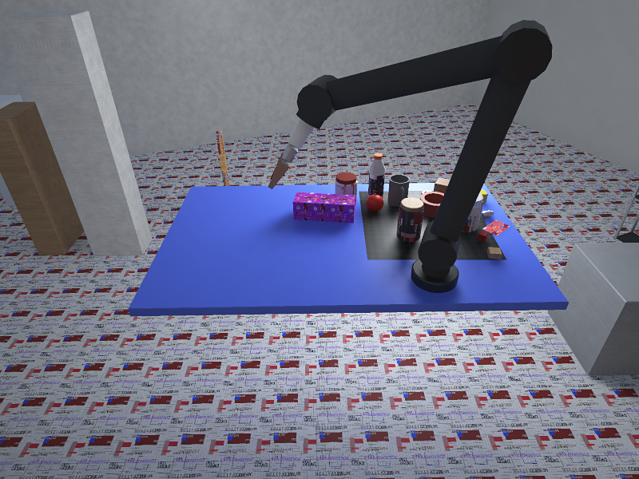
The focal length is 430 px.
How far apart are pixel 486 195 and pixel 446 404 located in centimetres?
94.2

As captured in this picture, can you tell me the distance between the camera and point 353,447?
1.733m

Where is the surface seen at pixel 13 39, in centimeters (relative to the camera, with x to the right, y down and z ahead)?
(-148.6, -97.3, 209.3)

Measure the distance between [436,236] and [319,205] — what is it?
47.6 centimetres

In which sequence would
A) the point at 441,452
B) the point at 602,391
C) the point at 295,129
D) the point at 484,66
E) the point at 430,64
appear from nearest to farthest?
the point at 484,66 < the point at 430,64 < the point at 295,129 < the point at 441,452 < the point at 602,391

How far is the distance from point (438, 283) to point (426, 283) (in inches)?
1.15

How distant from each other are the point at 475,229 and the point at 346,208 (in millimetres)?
430

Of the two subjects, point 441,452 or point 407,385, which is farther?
point 407,385

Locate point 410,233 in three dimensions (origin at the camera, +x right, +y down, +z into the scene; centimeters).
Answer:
(28.6, -1.9, 134.4)

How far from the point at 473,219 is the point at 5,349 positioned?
2.322 m

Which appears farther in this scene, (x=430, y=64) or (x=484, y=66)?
(x=430, y=64)

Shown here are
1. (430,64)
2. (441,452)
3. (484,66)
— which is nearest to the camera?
(484,66)

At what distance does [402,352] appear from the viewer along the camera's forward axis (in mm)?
2133

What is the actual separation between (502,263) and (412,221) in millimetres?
289

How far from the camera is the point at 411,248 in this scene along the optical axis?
4.408 feet

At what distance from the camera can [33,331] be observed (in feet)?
7.485

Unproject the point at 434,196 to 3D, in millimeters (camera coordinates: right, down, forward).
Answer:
(412, -154, 1548)

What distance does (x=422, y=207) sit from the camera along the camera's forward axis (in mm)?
1309

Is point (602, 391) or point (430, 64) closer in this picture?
point (430, 64)

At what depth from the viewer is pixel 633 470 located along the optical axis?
1.643 m

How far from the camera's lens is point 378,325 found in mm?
2288

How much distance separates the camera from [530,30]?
785 millimetres

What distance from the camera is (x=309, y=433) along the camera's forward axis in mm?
1783
